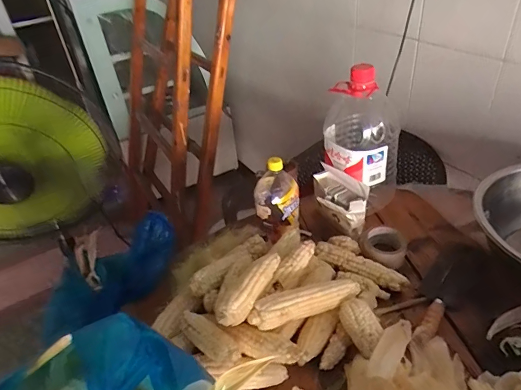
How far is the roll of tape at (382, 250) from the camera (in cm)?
85.6
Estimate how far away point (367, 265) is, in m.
0.800
